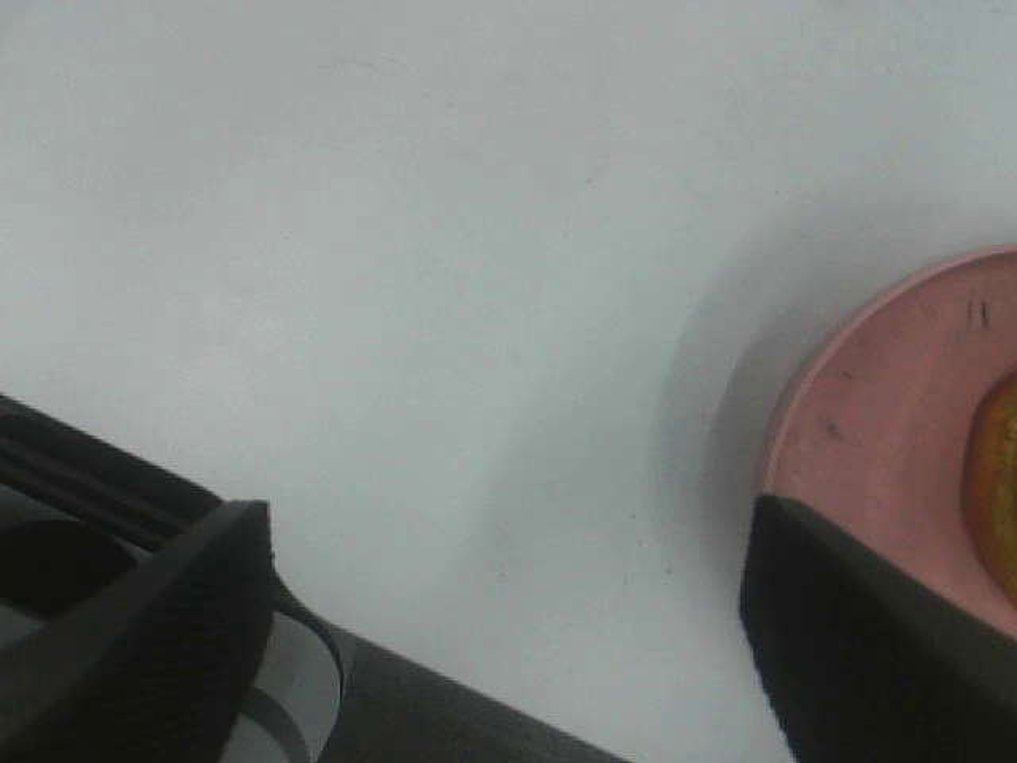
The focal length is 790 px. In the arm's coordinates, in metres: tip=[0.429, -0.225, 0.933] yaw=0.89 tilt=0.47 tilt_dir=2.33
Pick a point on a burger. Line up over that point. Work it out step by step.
Burger: pixel (998, 477)
Spot straight below the gripper: (468, 482)
Gap right in the picture ~ 0.187 m
Gap up in the picture ~ 0.003 m
Picture right, in the arm's axes = (cos(yaw), sin(yaw)) = (cos(0.89), sin(0.89)) = (0.629, 0.777)
Picture up, in the arm's axes = (-sin(yaw), cos(yaw)) = (-0.777, 0.629)
Move = gap right * picture right + gap up * picture up = 0.187 * (0.629, 0.777) + 0.003 * (-0.777, 0.629) = (0.115, 0.147) m
Goal = tip + move = (0.429, -0.225) + (0.115, 0.147) = (0.544, -0.078) m
Length of the move = sqrt(0.115**2 + 0.147**2) = 0.187 m
Lined up before moving (within 0.02 m)? 0.187 >= 0.02, so no
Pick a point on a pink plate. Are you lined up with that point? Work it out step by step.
Pink plate: pixel (873, 414)
Spot straight below the gripper: (468, 482)
Gap right in the picture ~ 0.146 m
Gap up in the picture ~ 0.025 m
Picture right, in the arm's axes = (cos(yaw), sin(yaw)) = (cos(0.89), sin(0.89)) = (0.629, 0.777)
Picture up, in the arm's axes = (-sin(yaw), cos(yaw)) = (-0.777, 0.629)
Move = gap right * picture right + gap up * picture up = 0.146 * (0.629, 0.777) + 0.025 * (-0.777, 0.629) = (0.072, 0.129) m
Goal = tip + move = (0.429, -0.225) + (0.072, 0.129) = (0.501, -0.096) m
Length of the move = sqrt(0.072**2 + 0.129**2) = 0.148 m
Lined up (within 0.02 m)? 0.148 >= 0.02, so no
